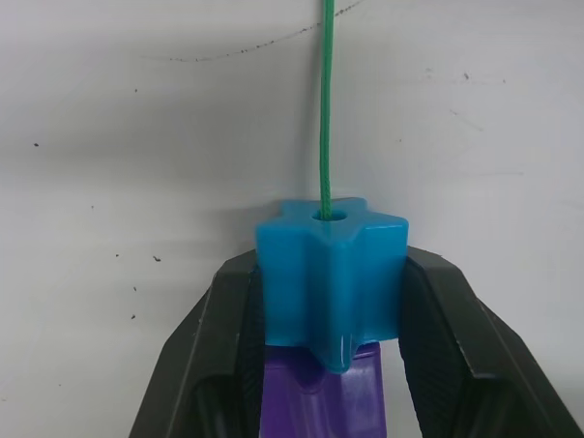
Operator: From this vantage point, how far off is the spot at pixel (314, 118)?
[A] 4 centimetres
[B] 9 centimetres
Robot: B
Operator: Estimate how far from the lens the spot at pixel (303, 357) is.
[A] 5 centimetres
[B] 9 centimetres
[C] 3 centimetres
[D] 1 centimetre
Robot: B
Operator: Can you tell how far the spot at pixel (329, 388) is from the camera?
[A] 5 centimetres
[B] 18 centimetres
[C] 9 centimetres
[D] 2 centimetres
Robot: C
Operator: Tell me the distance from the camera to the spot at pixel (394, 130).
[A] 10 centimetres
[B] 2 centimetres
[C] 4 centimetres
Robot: A
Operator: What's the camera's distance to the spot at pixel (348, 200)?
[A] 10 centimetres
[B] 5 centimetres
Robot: A
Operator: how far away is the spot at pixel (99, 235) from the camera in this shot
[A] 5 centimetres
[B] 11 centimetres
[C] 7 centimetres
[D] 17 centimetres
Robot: B
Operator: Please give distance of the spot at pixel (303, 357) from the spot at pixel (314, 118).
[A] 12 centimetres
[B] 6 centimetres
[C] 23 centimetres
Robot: B
